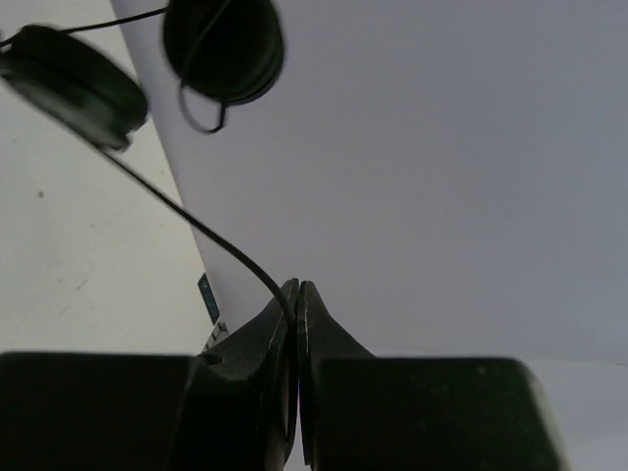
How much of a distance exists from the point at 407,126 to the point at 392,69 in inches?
2.93

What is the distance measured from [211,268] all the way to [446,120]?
47.3cm

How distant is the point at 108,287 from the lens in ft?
1.582

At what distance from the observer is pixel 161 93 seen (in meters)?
0.545

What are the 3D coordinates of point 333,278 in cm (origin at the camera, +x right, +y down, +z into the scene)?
(3.3, 6.5, 67.6)

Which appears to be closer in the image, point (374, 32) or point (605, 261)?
point (374, 32)

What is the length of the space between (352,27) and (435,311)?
1.528ft

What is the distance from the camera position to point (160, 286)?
1.909 ft

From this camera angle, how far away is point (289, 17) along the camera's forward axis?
457mm

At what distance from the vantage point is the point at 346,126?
1.704 ft

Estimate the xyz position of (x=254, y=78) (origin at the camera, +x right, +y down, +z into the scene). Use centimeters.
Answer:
(-3.4, -9.1, 21.5)

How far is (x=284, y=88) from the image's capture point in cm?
50.8

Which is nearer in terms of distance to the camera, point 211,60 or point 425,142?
point 211,60

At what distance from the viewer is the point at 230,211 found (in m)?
0.637

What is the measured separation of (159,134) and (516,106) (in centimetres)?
49.5

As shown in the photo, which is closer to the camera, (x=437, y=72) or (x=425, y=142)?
(x=437, y=72)

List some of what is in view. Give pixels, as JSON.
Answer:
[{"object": "thin black cord", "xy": [197, 226]}]

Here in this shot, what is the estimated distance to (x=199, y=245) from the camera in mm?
688
